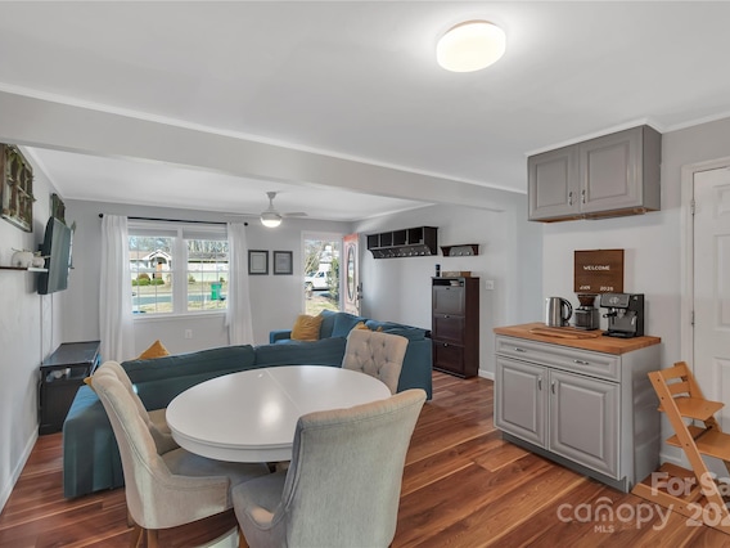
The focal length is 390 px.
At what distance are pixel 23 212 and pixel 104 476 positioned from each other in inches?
76.5

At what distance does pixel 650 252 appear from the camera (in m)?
2.73

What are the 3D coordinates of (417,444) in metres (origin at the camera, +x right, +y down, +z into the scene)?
(0.41, 1.35, 3.09)

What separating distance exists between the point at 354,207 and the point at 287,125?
3406 millimetres

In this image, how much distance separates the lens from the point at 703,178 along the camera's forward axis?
2474 millimetres

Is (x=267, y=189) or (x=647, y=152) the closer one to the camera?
(x=647, y=152)

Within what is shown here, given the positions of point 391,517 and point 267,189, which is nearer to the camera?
point 391,517

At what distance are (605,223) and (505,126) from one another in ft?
3.76

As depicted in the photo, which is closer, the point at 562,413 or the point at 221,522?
the point at 221,522

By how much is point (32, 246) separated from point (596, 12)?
161 inches

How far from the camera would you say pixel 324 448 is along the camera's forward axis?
48.5 inches

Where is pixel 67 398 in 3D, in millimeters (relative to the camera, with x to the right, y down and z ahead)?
(-2550, 1064, 3416)

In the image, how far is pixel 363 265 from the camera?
287 inches

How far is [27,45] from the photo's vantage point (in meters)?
1.71

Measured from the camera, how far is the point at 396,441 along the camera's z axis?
54.7 inches

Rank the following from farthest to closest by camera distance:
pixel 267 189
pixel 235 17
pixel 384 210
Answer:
pixel 384 210 → pixel 267 189 → pixel 235 17

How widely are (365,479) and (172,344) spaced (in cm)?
544

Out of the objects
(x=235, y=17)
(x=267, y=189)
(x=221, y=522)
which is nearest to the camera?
(x=235, y=17)

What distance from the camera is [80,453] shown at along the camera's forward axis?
7.88 ft

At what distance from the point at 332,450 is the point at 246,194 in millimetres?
4226

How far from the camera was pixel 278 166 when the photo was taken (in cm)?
291

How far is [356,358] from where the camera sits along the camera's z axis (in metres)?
2.87

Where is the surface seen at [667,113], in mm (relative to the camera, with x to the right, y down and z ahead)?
(1904, -1006, 2427)
